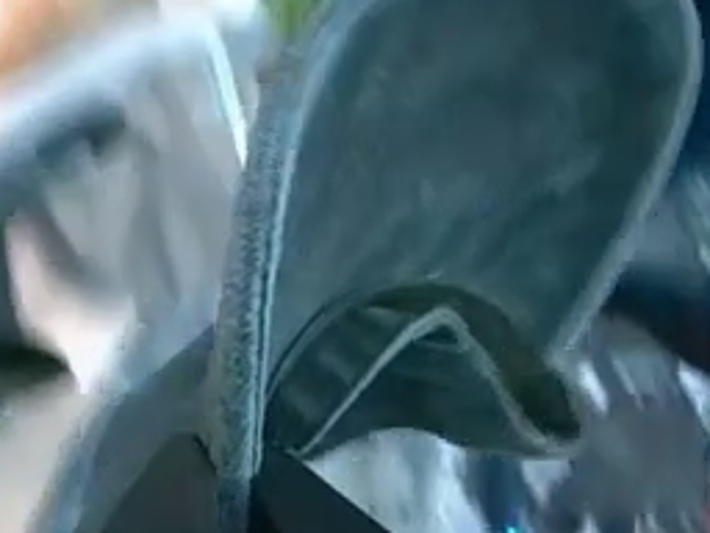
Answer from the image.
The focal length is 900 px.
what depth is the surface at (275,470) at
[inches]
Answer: 3.7 inches or so.
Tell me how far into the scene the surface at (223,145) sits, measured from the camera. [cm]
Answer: The camera is 45.7 centimeters from the surface at (223,145).
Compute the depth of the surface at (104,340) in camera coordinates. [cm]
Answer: 58.0 centimeters from the camera.
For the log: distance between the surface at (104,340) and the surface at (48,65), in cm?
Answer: Looks like 18.1 centimeters.
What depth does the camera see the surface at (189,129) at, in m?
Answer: Around 0.441 meters.
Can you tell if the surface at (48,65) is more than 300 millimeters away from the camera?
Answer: yes
